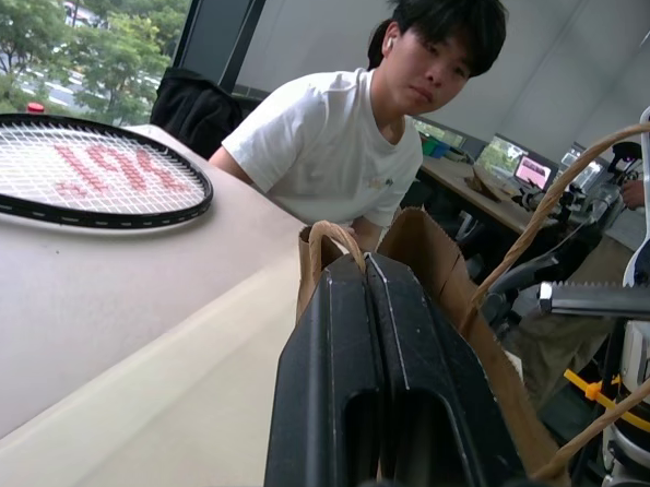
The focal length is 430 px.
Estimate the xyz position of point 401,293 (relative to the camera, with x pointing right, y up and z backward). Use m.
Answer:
(0.013, -0.009, -0.074)

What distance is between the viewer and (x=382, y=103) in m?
0.822

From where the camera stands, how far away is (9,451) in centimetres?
25.0

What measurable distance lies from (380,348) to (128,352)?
33.5 centimetres

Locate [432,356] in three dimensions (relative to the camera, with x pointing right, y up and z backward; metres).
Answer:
(0.016, -0.017, -0.063)

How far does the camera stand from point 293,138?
32.42 inches

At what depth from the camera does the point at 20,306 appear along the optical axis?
333 mm

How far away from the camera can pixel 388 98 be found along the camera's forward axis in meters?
0.809

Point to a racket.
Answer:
(86, 169)

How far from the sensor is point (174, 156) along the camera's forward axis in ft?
2.223

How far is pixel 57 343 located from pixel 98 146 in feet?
1.153

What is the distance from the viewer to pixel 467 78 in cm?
75.2

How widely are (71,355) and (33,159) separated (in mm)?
279

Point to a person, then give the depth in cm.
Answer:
(338, 147), 87.9 cm

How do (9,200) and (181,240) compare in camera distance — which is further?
(181,240)

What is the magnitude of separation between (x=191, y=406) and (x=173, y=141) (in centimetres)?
56.4

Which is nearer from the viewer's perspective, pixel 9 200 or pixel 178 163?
pixel 9 200

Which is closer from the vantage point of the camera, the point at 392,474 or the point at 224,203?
the point at 392,474

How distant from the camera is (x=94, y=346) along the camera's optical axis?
336 millimetres
